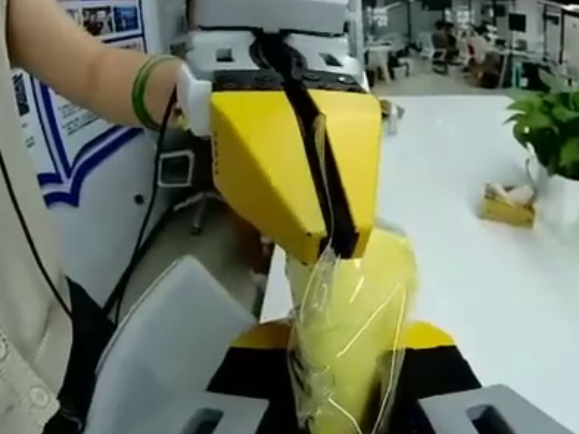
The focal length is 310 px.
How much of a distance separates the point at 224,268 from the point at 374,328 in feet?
5.829

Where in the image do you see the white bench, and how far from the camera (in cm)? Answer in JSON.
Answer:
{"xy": [578, 275], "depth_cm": 39.8}

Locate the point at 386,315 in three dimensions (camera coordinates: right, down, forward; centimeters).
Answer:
(2.4, 2.6, 7.6)

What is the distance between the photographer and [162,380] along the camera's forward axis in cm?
34.0

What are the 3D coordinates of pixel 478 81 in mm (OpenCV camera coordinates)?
(3230, -2336, 4311)

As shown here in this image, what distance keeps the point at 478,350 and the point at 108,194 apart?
1.871m

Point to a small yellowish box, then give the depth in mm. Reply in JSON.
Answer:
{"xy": [507, 206], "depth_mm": 555}

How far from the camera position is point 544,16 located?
327.0 cm

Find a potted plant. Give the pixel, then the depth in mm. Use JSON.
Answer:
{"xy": [578, 150], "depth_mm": 377}

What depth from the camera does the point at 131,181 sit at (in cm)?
183.9

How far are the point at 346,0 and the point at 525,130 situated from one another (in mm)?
638

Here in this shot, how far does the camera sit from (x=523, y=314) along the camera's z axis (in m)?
0.389

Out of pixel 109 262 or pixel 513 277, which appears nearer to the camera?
pixel 513 277

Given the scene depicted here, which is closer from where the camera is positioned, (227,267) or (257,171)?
(257,171)

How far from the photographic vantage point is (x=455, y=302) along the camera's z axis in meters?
0.452

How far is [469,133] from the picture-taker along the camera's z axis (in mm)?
1033

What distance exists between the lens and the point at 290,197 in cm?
6.3

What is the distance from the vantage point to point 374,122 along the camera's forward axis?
0.270ft

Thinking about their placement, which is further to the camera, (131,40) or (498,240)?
(131,40)

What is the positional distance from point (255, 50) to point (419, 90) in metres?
4.907
